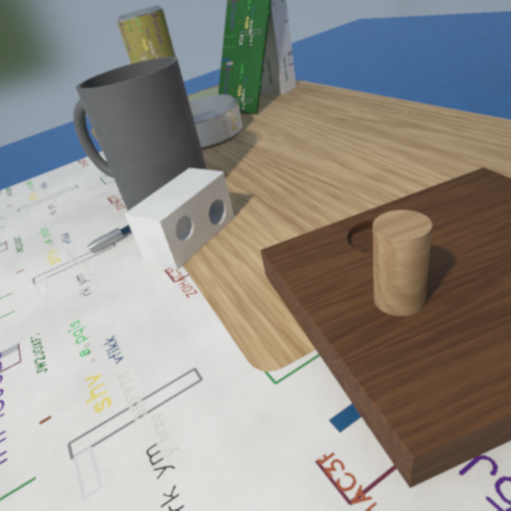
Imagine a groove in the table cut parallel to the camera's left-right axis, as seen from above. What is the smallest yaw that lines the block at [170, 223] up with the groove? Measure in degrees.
57
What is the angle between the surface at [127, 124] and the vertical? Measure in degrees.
0
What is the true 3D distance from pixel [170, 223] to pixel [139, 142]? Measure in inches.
2.9
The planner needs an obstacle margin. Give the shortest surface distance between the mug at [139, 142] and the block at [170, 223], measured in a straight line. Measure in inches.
0.4
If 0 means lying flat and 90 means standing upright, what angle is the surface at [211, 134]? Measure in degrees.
90
